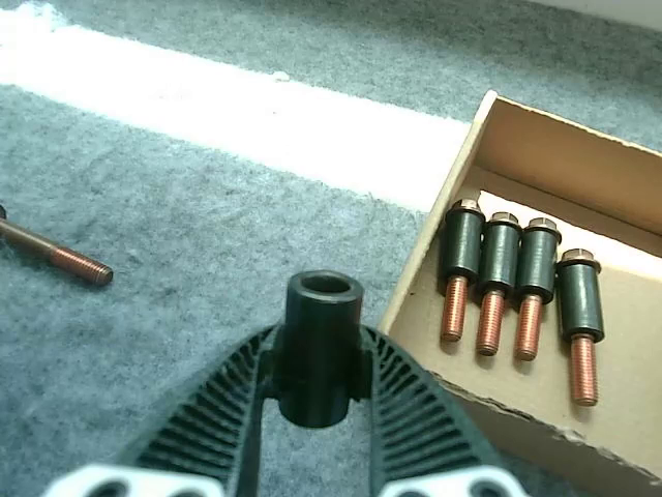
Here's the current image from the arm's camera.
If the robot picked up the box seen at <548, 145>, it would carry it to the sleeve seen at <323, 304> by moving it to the left in the frame.
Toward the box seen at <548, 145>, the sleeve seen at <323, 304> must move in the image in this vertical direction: up.
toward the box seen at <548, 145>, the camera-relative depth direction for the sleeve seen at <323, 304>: farther
